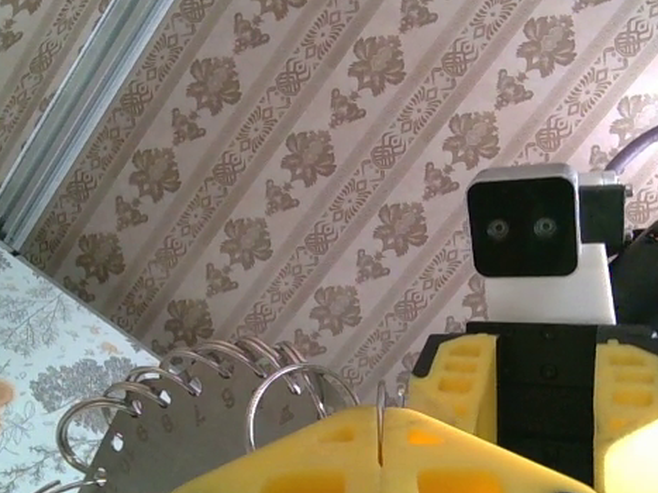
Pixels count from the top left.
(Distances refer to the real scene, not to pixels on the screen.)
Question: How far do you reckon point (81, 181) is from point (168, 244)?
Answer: My estimate is 134 mm.

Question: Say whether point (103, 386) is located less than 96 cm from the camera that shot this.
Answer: Yes.

